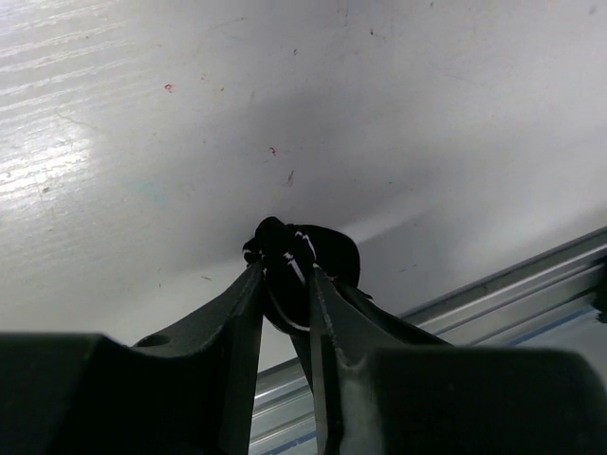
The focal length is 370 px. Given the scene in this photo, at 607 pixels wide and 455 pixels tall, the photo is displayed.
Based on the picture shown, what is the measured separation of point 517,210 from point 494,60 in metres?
0.09

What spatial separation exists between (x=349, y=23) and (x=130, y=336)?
0.531 ft

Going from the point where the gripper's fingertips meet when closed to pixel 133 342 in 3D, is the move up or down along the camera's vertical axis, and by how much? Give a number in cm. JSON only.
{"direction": "down", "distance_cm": 3.6}

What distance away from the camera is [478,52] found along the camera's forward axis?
149mm

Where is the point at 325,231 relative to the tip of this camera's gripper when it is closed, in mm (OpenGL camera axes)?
(17, 17, -22)

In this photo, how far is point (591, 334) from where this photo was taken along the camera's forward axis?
0.988 ft

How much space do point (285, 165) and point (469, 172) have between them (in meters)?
0.09

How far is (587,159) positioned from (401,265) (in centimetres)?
11.7

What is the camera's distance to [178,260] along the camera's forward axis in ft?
0.52

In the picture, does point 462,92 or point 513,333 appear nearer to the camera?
point 462,92

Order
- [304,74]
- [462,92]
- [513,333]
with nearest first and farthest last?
[304,74] → [462,92] → [513,333]

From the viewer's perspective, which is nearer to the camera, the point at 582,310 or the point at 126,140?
the point at 126,140

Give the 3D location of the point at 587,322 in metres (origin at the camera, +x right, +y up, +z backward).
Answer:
(0.226, -0.073, -0.290)

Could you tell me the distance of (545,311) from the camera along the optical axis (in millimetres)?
268

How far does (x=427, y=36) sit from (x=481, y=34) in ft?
0.08

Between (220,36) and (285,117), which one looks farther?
(285,117)

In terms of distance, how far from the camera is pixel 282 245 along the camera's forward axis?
0.15 metres

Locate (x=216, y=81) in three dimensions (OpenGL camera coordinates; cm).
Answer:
(-2.9, 5.1, -12.6)

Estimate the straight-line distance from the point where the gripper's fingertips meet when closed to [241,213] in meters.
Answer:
0.03

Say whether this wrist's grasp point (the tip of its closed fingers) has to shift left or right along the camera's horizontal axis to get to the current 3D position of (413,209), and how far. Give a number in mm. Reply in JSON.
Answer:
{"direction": "right", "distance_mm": 61}

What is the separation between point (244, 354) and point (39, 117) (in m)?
0.10

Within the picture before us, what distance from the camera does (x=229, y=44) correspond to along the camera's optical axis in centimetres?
12.2

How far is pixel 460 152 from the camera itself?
173 mm

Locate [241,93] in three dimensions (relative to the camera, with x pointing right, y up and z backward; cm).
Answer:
(-2.2, 4.8, -13.1)

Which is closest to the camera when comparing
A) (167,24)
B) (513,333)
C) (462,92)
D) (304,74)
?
(167,24)

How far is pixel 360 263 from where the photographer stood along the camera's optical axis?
0.19 meters

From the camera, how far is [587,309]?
285 millimetres
